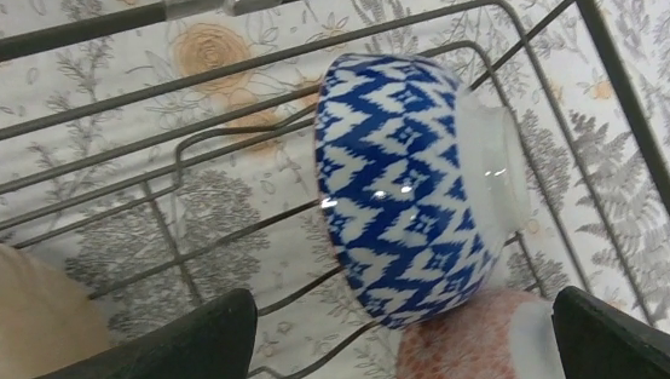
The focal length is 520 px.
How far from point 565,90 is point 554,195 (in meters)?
0.08

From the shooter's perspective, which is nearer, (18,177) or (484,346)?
(484,346)

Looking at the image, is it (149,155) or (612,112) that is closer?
(149,155)

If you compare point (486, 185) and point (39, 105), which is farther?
point (39, 105)

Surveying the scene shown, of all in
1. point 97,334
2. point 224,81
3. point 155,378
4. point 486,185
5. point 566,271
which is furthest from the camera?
point 566,271

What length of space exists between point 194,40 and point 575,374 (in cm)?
24.9

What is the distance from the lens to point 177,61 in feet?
0.94

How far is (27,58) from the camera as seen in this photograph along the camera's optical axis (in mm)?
274

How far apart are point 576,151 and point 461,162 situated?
20.3 cm

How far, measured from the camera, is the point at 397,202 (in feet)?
0.54

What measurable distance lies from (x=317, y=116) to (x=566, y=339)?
102 millimetres

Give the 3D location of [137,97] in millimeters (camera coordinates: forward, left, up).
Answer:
(278, 96, 45)

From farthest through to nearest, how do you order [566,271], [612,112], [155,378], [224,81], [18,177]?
[612,112] → [566,271] → [224,81] → [18,177] → [155,378]

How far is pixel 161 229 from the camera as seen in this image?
0.875ft

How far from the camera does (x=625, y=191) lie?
0.34m

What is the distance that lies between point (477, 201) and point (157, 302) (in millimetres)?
164

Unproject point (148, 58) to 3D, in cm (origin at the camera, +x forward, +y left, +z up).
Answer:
(28.4, 9.2, 6.5)

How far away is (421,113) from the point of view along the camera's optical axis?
17.4cm

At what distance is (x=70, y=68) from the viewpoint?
27.5 centimetres

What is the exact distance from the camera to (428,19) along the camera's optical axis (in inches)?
13.07

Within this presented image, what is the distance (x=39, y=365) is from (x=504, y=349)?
0.16 metres

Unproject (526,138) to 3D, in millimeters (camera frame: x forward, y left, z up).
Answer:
(331, -125, 33)

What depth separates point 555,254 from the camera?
31.8cm
